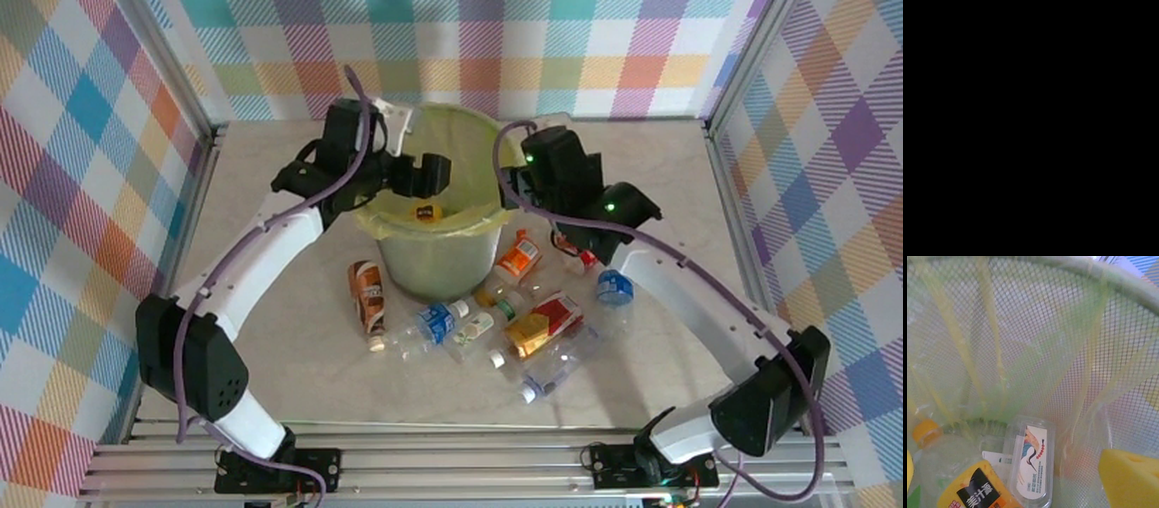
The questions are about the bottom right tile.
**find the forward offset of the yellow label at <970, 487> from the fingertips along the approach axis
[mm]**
55 millimetres.

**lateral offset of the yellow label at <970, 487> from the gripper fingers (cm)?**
Estimate: 3.0 centimetres left.

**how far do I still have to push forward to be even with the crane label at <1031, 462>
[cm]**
The crane label at <1031, 462>: 9.3 centimetres.

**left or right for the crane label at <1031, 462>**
For the crane label at <1031, 462>, it's right.

